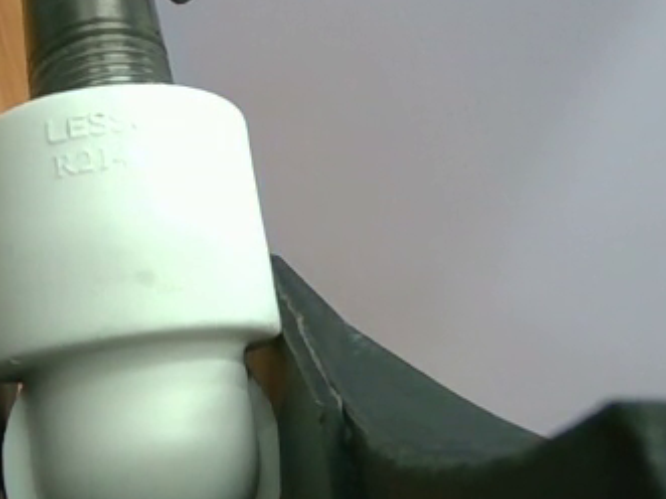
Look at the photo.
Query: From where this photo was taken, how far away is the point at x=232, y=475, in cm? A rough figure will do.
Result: The camera is 10 cm from the point at x=232, y=475.
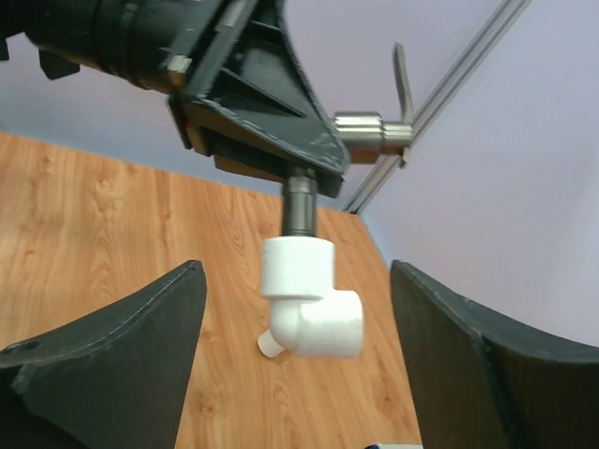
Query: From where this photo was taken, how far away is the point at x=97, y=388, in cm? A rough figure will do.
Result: The camera is 7 cm from the point at x=97, y=388.
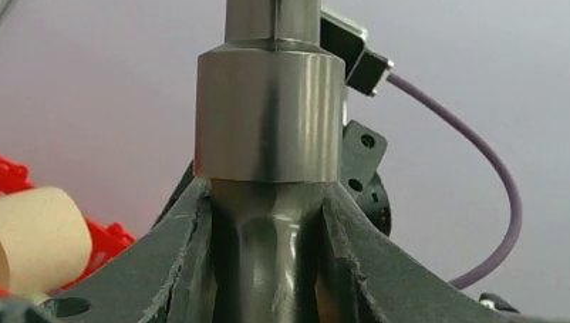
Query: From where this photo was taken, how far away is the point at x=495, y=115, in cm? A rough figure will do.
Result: The camera is 83 cm from the point at x=495, y=115.
